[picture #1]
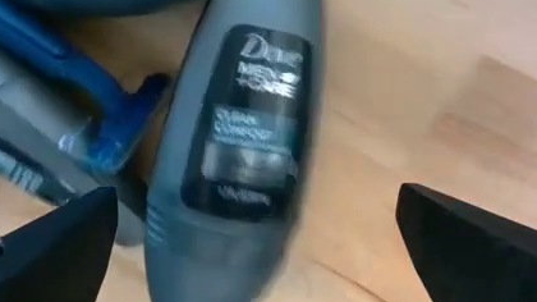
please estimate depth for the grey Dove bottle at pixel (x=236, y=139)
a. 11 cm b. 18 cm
a
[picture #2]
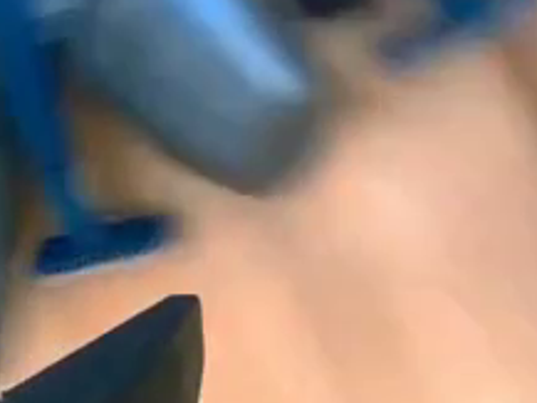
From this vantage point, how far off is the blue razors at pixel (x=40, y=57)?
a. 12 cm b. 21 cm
b
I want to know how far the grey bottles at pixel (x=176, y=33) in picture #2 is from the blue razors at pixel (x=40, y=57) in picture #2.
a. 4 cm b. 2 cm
a
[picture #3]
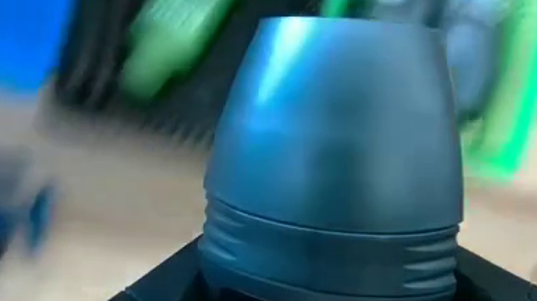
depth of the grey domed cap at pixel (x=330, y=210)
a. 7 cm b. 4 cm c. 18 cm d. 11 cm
a
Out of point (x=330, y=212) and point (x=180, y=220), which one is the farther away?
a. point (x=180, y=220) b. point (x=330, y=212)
a
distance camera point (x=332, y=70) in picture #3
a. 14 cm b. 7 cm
b
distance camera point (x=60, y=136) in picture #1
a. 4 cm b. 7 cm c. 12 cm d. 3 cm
c
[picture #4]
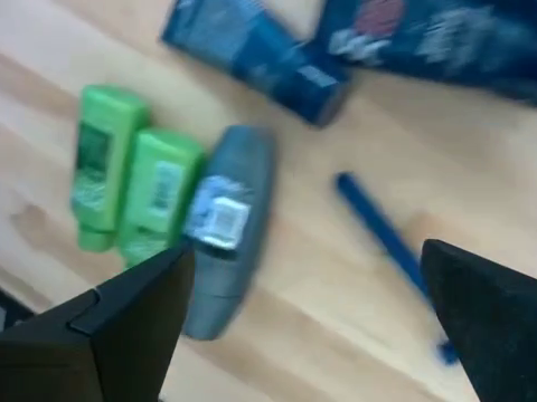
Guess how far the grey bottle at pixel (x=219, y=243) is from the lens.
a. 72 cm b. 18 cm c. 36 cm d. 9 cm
b
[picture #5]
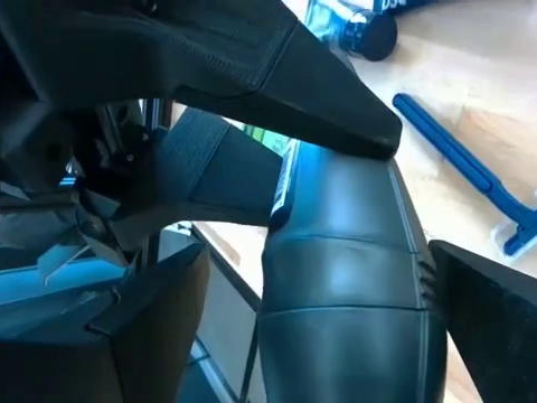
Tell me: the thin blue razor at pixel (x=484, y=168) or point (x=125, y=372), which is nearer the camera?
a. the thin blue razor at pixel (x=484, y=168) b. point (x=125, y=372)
b
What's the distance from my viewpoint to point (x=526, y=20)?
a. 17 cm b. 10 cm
a
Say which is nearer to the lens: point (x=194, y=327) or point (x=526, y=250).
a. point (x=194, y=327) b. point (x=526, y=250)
a
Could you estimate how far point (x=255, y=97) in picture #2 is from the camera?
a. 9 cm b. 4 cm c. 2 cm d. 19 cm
d
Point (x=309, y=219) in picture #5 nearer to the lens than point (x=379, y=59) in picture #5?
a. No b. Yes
b
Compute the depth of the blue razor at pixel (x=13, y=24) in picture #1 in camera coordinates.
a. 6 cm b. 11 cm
b
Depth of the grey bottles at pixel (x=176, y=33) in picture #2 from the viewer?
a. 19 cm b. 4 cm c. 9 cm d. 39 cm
a
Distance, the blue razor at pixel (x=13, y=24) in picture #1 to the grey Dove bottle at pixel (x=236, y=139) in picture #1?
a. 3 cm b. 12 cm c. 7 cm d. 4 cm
c
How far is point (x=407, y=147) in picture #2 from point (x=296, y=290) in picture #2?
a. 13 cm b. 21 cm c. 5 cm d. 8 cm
c
